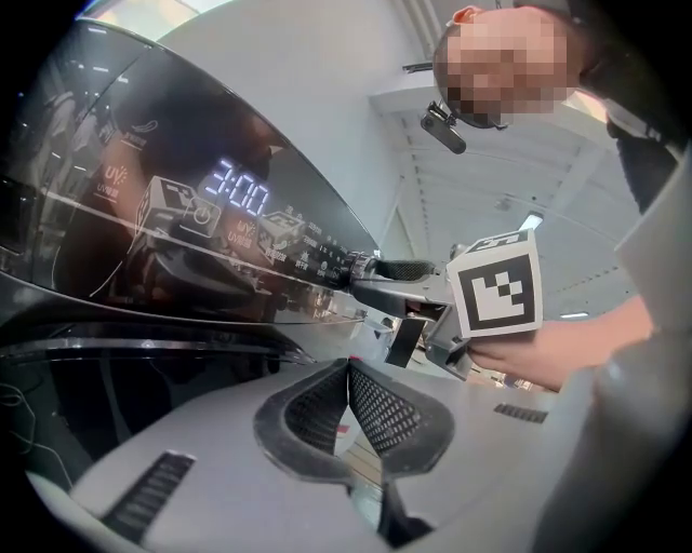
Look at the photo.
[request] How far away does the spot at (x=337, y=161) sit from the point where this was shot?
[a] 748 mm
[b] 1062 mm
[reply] b
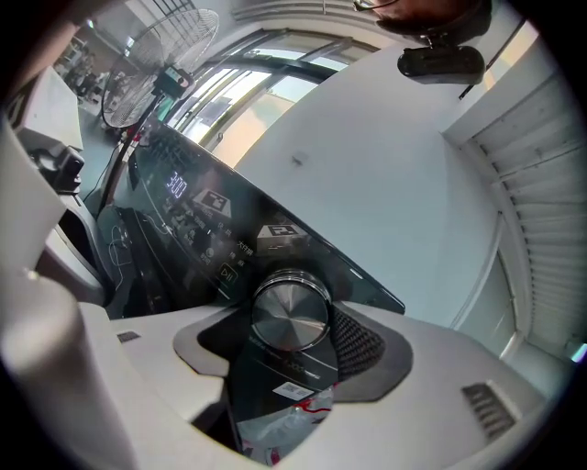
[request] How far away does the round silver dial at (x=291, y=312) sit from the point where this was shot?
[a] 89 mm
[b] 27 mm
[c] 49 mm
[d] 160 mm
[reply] a
